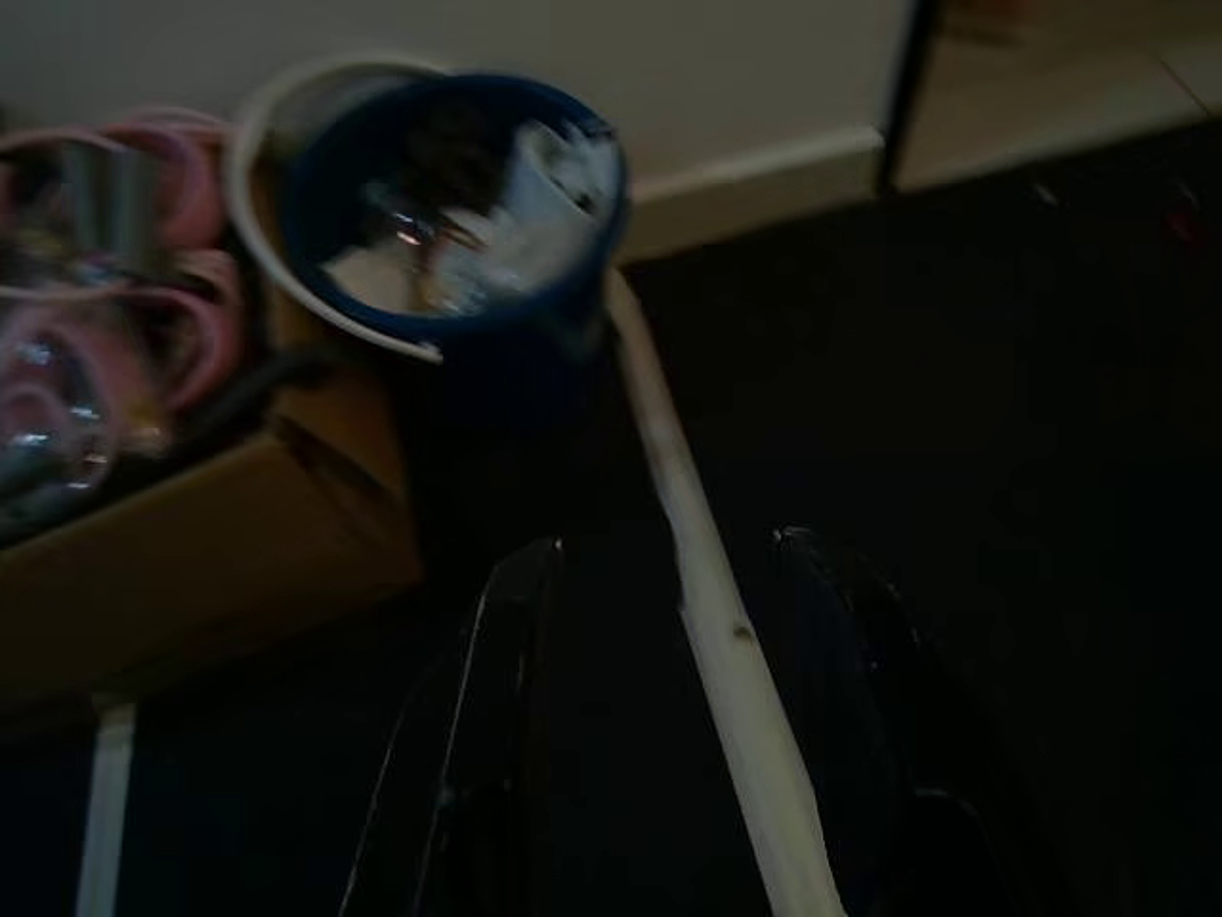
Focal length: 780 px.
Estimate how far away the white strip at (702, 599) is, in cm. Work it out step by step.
Real size: about 6.1 cm
Edge pixels: (680, 607), (738, 589)
Size in the image = sqrt((738 - 680)^2 + (607 - 589)^2) = 61 px
Distance from the camera = focal length * real size / size in the image = 780 * 6.1 / 61 = 78.0 cm
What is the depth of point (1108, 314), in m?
0.888
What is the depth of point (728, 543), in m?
0.809
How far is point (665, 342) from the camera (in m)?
0.916
